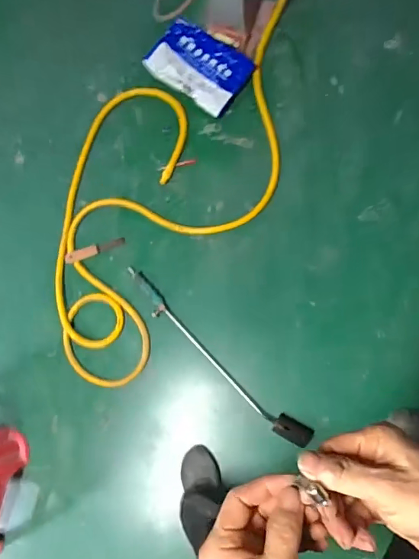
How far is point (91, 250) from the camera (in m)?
1.31
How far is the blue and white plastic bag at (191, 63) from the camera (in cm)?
133.4
